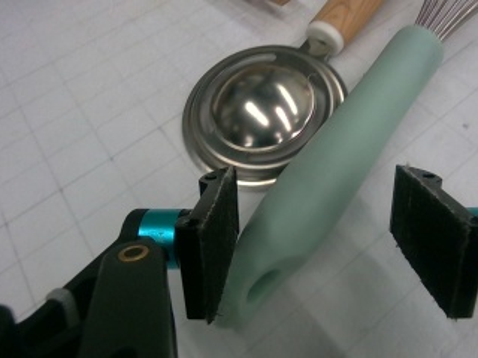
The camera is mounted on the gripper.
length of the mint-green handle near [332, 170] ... 14 centimetres
